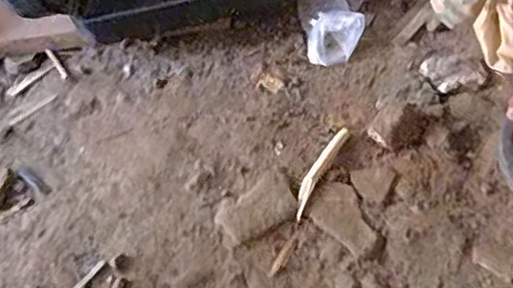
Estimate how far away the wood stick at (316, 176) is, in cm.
45.9
